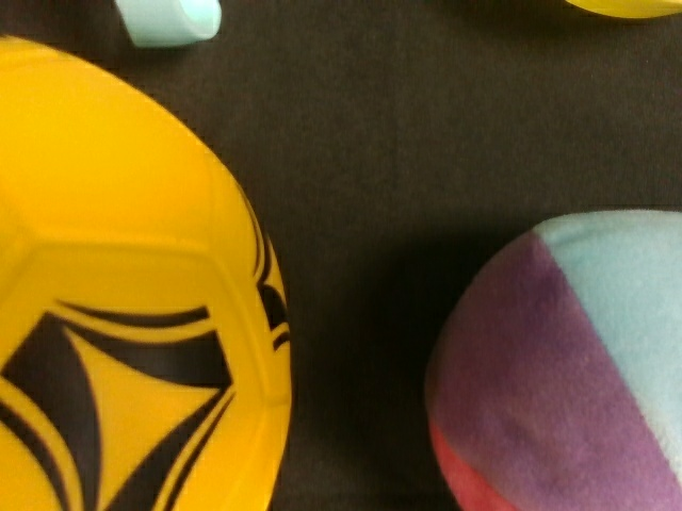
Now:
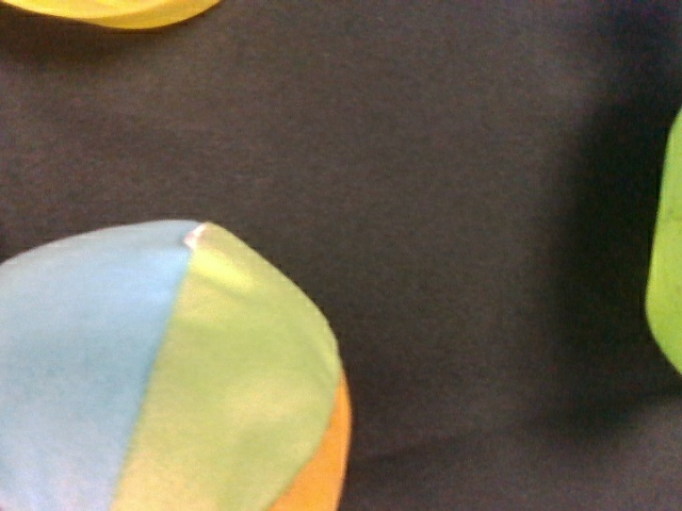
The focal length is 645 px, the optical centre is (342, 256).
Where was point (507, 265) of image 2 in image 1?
out of view
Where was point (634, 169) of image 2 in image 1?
out of view
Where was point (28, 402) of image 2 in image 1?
out of view
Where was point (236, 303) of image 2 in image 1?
out of view
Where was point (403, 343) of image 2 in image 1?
out of view
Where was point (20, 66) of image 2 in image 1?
[476, 28]
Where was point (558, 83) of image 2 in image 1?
out of view
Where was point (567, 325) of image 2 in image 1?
out of view
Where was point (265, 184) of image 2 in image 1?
out of view
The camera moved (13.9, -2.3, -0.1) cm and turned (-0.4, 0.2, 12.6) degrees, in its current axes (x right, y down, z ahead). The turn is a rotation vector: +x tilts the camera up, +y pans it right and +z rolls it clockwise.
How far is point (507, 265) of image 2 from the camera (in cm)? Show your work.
Same point in image 1: out of view, so can't triangulate
Estimated depth ≈ 22.7 cm
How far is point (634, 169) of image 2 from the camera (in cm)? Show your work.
Same point in image 1: out of view, so can't triangulate
Estimated depth ≈ 22.6 cm
